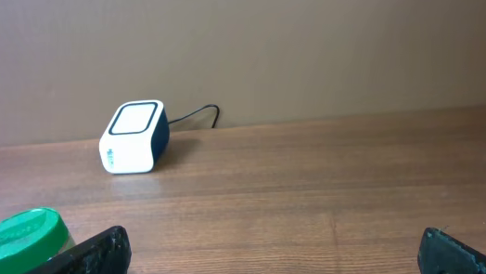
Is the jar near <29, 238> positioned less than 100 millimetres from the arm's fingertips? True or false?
false

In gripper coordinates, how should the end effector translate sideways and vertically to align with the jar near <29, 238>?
210 millimetres to the left / 118 millimetres down

